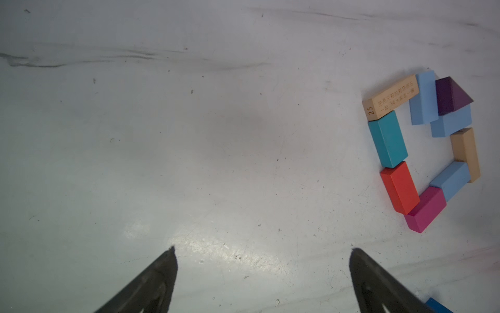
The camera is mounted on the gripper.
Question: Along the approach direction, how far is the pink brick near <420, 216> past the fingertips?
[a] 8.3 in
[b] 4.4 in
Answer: [b] 4.4 in

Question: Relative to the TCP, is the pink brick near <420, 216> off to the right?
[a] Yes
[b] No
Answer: [a] Yes

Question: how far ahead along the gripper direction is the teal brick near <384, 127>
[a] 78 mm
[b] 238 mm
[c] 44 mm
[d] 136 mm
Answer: [d] 136 mm

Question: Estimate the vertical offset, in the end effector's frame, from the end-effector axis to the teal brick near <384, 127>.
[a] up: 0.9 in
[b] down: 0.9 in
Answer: [a] up: 0.9 in

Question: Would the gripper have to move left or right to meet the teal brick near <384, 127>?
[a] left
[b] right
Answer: [b] right

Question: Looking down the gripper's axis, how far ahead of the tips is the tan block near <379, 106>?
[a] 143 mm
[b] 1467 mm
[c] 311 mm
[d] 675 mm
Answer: [a] 143 mm

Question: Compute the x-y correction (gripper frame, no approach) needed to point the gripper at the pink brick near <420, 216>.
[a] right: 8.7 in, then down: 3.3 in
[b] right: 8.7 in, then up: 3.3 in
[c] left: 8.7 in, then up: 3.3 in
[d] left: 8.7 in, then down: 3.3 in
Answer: [a] right: 8.7 in, then down: 3.3 in

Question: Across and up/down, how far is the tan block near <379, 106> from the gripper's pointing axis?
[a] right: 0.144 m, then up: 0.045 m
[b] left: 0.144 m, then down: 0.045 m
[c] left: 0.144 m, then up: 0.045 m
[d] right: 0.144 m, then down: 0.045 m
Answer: [a] right: 0.144 m, then up: 0.045 m

